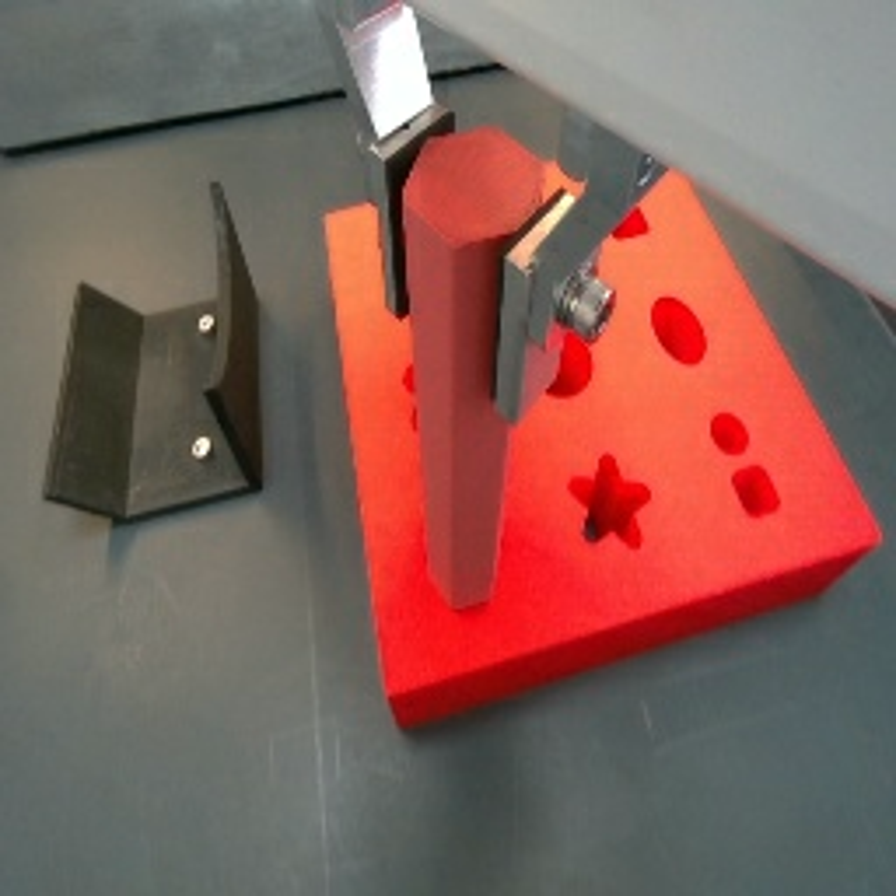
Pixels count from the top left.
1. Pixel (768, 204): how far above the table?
23.1cm
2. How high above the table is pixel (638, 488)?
4.6cm
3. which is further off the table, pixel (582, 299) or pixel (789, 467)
pixel (582, 299)
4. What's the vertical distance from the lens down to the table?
27.5cm
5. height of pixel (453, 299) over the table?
18.6cm
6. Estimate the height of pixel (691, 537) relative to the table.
4.9cm
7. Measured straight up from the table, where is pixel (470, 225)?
19.7cm
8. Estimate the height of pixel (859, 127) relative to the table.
24.1cm
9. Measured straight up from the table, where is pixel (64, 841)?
0.0cm
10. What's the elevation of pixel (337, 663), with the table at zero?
0.0cm
